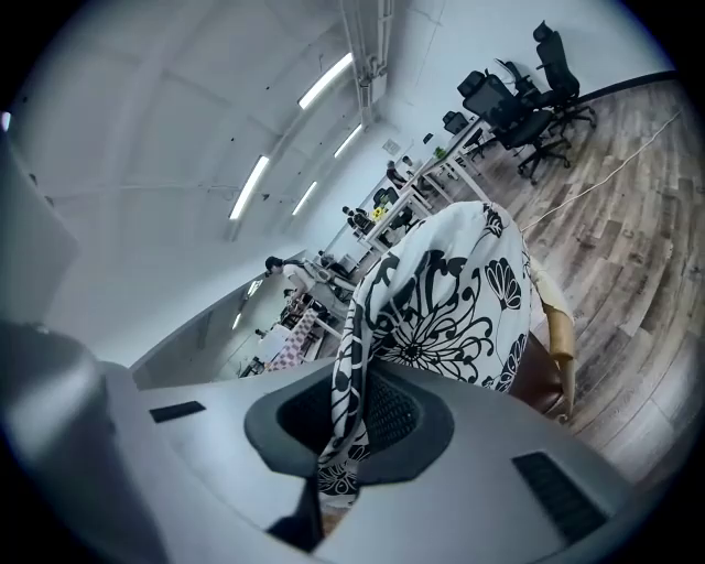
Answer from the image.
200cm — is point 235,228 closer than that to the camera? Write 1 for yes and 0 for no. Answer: 0
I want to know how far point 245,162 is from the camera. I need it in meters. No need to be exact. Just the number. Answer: 2.69
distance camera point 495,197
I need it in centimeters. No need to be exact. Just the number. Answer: 149
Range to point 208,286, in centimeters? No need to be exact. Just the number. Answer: 281
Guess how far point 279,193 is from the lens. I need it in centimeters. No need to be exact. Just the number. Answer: 457
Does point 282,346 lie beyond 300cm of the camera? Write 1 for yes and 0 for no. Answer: 0
